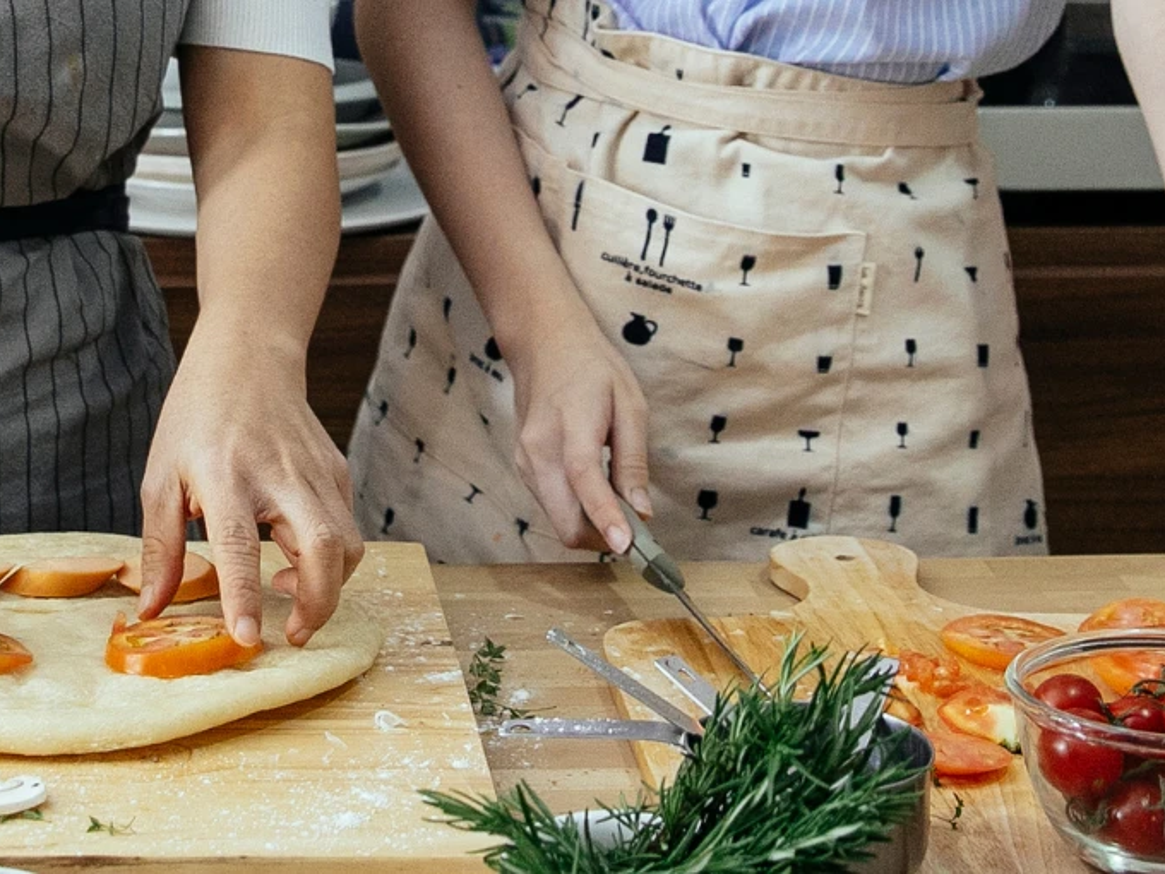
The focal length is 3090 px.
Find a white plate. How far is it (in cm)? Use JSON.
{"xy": [353, 206], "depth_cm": 243.5}
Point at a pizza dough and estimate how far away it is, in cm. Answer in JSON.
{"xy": [57, 674], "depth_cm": 144.2}
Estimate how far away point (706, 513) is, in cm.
182.4
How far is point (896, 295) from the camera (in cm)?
177.5
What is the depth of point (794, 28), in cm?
172.5
